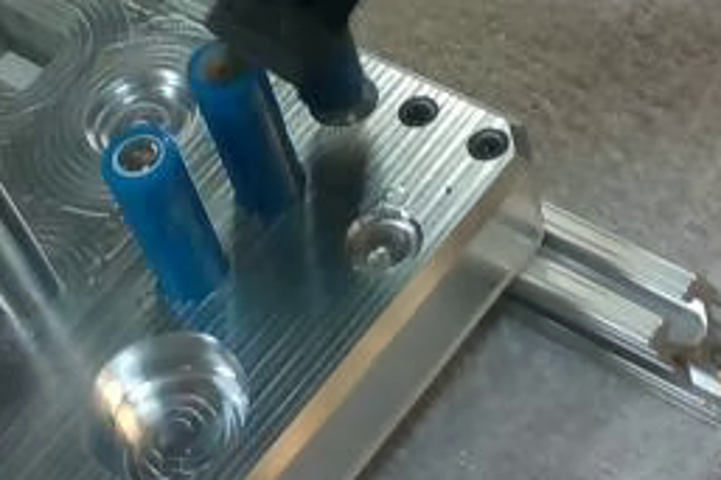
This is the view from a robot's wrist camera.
(1) Teleop here, how wide is the smooth blue cylinder at x=147, y=169 so I can set the jaws? Roughly is fine.
Solution: 2 cm
